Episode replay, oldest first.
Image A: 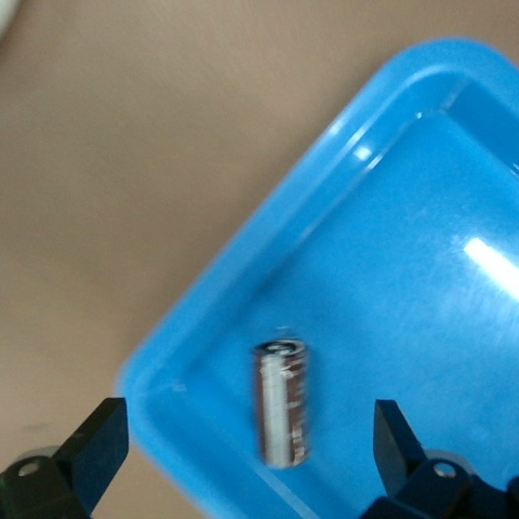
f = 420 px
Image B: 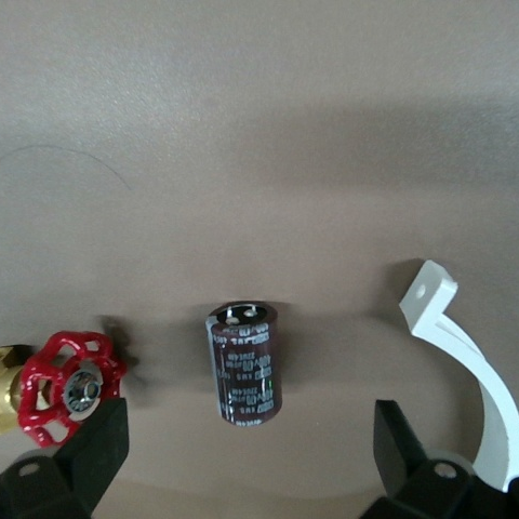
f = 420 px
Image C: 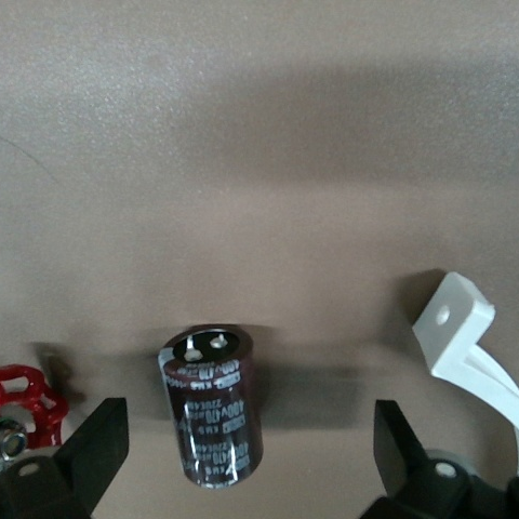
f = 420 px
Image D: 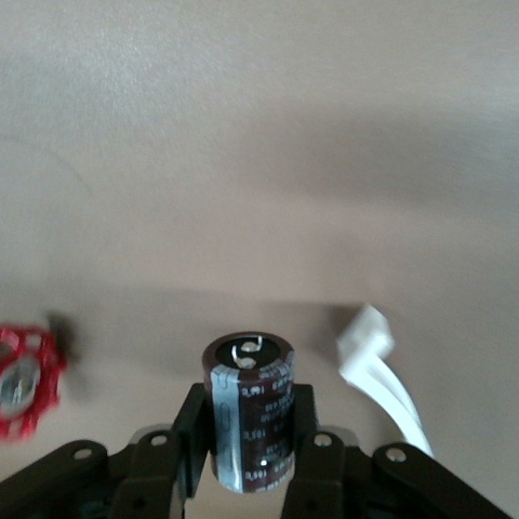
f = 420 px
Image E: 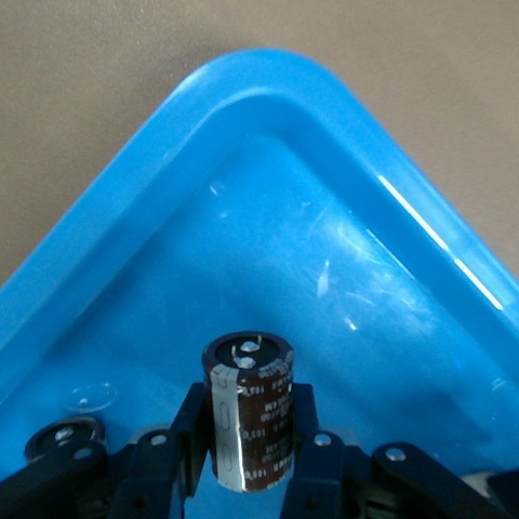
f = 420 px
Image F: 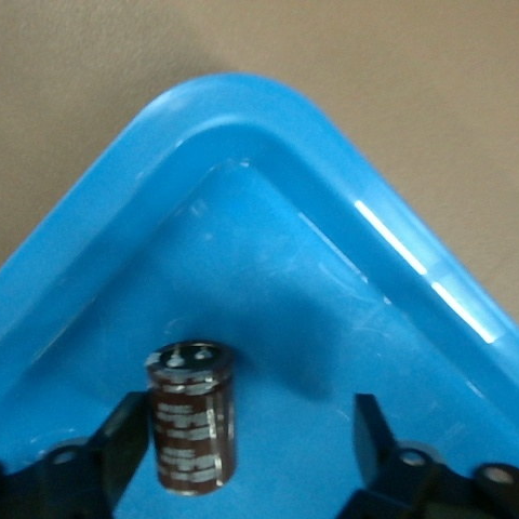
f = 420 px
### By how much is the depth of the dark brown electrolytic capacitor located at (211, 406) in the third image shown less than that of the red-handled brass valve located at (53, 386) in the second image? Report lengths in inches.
1.5 in

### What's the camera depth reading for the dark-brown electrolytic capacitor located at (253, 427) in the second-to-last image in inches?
~5.0 in

